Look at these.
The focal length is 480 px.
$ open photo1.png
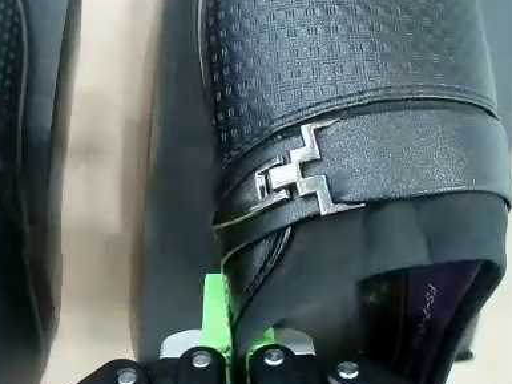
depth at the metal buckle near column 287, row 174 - 10.9 cm.
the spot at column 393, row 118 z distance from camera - 10.7 cm.
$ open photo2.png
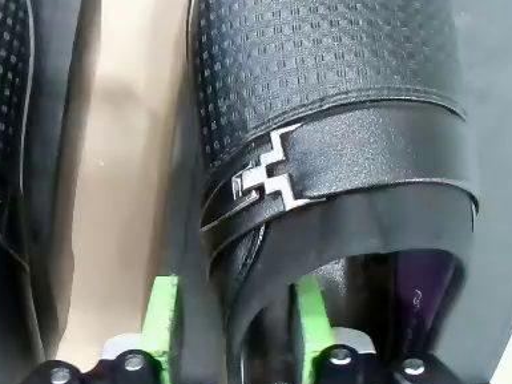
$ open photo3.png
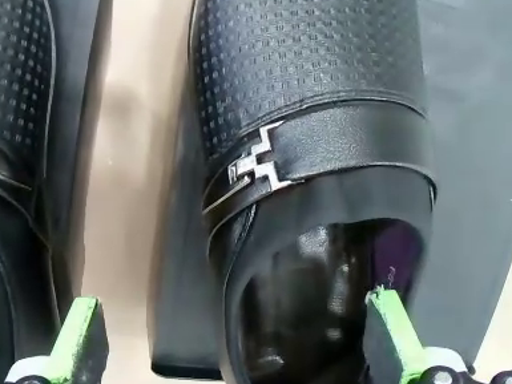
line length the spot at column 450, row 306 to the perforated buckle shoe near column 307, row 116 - 18.1 cm.
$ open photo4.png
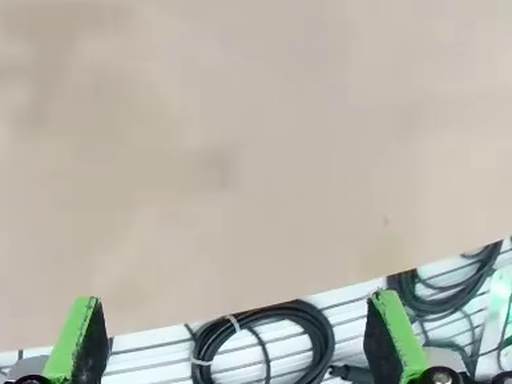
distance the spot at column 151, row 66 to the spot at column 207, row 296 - 18.0 cm.
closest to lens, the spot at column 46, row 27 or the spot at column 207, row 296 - The spot at column 46, row 27.
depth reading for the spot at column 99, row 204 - 32.4 cm.
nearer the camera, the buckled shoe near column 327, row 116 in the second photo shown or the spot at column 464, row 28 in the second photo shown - The buckled shoe near column 327, row 116 in the second photo shown.
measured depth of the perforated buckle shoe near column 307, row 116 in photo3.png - 15.6 cm.
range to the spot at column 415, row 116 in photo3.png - 16.1 cm.
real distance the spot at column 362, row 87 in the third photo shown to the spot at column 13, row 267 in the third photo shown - 14.0 cm.
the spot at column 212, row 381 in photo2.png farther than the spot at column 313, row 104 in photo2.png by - 9.8 cm.
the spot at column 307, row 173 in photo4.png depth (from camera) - 35.3 cm.
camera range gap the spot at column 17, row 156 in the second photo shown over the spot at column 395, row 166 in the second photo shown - 3.4 cm.
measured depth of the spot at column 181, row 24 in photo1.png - 20.7 cm.
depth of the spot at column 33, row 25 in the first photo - 19.1 cm.
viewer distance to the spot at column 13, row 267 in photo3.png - 15.9 cm.
